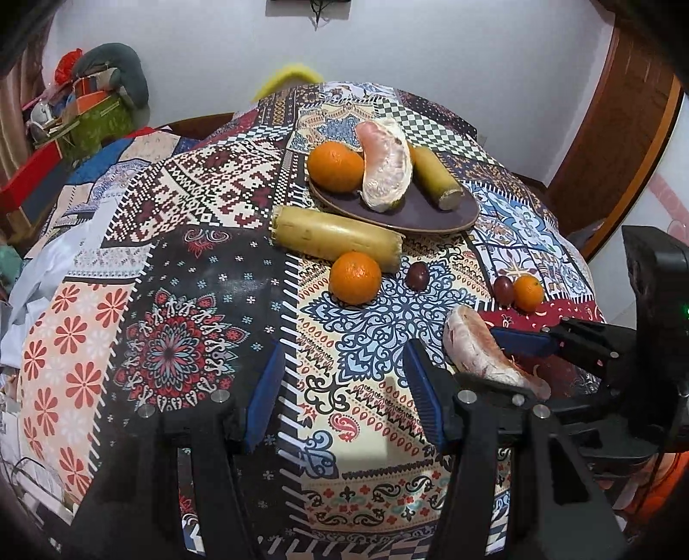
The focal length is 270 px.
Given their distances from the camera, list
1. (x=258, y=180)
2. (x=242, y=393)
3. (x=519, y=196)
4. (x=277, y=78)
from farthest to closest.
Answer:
1. (x=277, y=78)
2. (x=519, y=196)
3. (x=258, y=180)
4. (x=242, y=393)

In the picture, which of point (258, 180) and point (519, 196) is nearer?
point (258, 180)

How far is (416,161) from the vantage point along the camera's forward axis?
305mm

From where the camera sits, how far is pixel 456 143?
45.1cm

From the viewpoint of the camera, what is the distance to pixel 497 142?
4.914 ft

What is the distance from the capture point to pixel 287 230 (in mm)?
197

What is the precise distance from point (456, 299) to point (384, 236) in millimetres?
79

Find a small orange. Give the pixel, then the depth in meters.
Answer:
(529, 293), 0.191 meters

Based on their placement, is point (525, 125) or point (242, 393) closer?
point (242, 393)

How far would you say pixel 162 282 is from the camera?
16.8 centimetres

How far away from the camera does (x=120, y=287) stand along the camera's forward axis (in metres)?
0.18

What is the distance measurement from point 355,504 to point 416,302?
14.5 centimetres

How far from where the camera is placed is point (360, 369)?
15.2 centimetres

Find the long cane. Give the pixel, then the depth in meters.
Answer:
(336, 239), 0.197 meters

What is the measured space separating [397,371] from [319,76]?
1.48 m

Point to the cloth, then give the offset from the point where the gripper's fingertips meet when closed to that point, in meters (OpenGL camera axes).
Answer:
(181, 267), offset (-0.128, 0.043, -0.048)

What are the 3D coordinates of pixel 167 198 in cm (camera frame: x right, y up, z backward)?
(-20.6, 9.1, -24.6)

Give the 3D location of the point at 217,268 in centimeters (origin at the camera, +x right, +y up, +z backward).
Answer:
(-9.5, 0.7, -18.2)

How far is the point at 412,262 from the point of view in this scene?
232 mm

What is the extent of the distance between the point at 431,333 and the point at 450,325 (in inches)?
0.59
